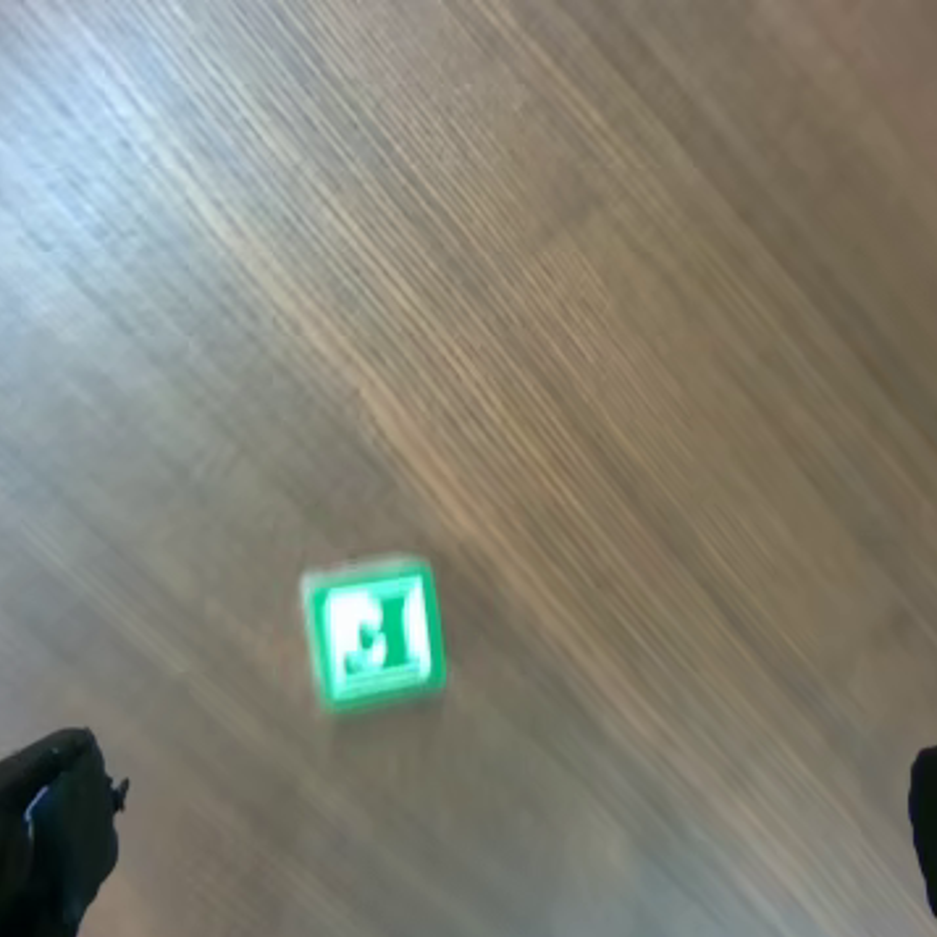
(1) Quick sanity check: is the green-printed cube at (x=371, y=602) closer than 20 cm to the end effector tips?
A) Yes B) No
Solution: A) Yes
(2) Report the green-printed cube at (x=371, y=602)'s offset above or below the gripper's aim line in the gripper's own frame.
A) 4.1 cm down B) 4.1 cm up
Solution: A) 4.1 cm down
